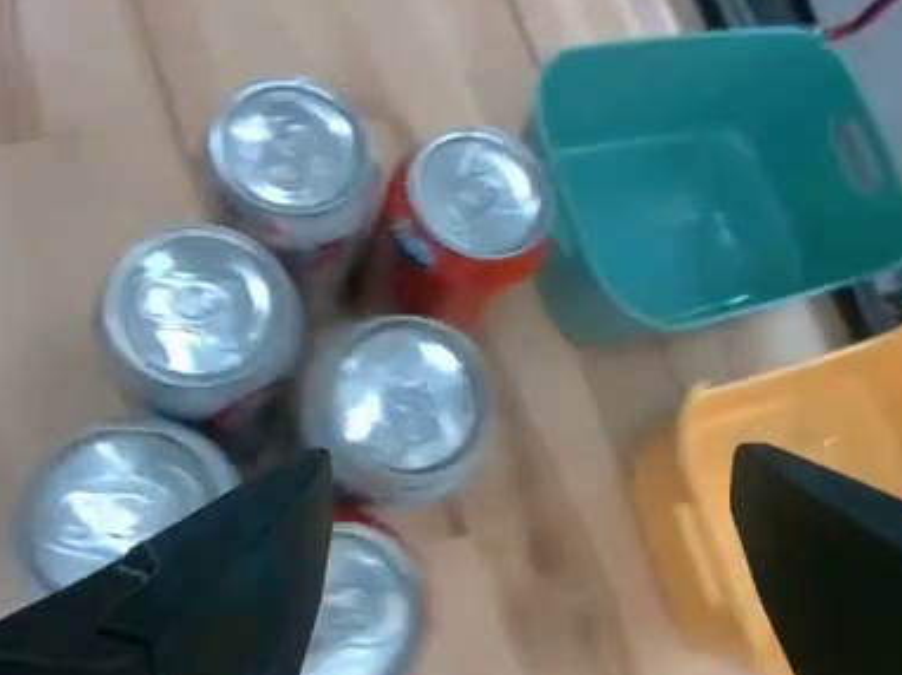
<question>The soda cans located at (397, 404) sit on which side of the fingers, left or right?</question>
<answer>Left</answer>
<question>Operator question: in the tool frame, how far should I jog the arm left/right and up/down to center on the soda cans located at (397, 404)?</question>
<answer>Left 1.5 inches, down 1.8 inches</answer>
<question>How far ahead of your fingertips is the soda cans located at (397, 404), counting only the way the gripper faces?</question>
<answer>5.2 inches</answer>
